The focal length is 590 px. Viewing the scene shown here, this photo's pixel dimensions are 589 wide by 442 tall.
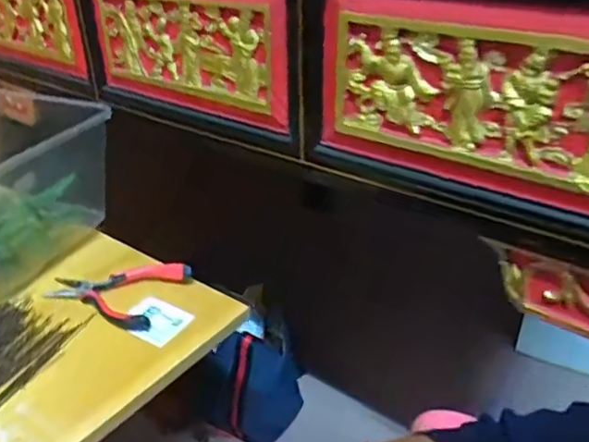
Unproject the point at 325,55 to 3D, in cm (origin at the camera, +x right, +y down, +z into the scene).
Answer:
(2.3, -12.5, 44.6)

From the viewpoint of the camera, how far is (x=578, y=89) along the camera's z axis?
1.169 ft

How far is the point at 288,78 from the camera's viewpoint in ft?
1.577

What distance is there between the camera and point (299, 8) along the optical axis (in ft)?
1.430

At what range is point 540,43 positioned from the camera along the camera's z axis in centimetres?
35.3

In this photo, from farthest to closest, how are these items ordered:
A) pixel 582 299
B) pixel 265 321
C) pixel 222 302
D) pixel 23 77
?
pixel 265 321 > pixel 23 77 > pixel 222 302 > pixel 582 299

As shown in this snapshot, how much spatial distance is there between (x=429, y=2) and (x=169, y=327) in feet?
1.138

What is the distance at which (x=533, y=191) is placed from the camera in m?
0.400

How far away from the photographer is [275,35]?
469 mm

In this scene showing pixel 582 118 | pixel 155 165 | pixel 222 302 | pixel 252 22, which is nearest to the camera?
pixel 582 118

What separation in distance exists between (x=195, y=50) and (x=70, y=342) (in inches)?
11.34

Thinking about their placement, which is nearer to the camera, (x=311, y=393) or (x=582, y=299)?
(x=582, y=299)

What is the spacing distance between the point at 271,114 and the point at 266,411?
0.610m

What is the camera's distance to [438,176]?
1.433ft

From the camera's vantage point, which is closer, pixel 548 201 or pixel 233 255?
pixel 548 201

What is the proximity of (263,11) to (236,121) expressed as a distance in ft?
0.359

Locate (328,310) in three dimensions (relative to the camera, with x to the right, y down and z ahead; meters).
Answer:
(0.059, 0.156, 1.031)

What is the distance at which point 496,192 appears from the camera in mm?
416

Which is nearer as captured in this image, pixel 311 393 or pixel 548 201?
pixel 548 201

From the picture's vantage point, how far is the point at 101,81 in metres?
0.637

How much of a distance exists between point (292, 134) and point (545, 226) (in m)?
0.209

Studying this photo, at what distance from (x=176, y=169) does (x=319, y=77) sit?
1.732 feet

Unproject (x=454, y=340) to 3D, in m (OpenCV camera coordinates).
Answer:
(0.271, 0.204, 1.026)
